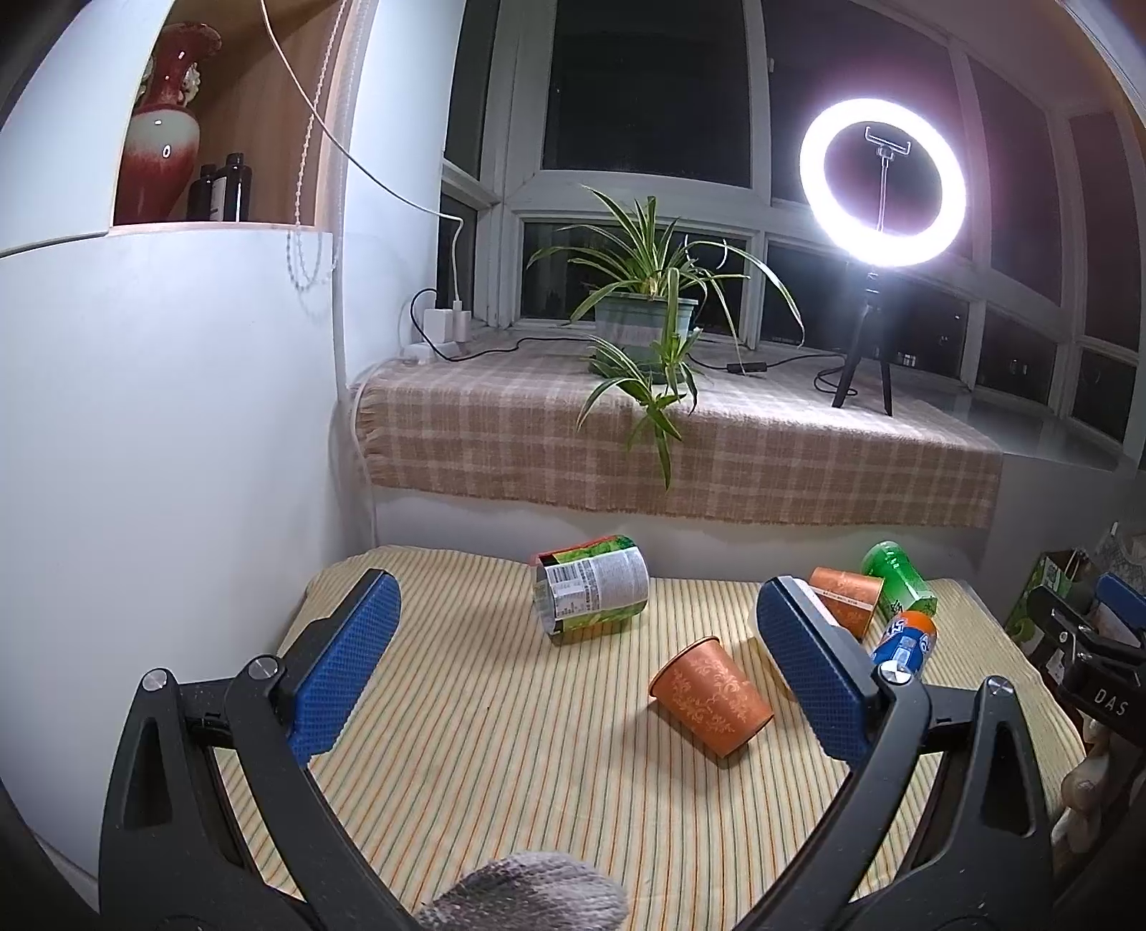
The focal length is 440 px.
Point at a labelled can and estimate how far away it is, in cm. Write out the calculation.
Location: (591, 594)
Edge pixels: (578, 545), (600, 624)
Apparent size = √((600 - 578)² + (624 - 545)²) = 82 px
Real size ≈ 7.7 cm
Distance from the camera = focal length × real size / apparent size = 440 × 7.7 / 82 = 41.3 cm
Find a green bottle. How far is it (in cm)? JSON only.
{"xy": [899, 577], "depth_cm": 39.7}
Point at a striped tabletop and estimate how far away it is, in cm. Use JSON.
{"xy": [502, 788], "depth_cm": 24.3}
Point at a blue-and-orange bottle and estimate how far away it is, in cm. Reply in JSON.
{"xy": [904, 642], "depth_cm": 29.4}
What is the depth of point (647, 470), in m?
0.499
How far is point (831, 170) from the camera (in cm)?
45.9
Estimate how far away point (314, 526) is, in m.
0.471
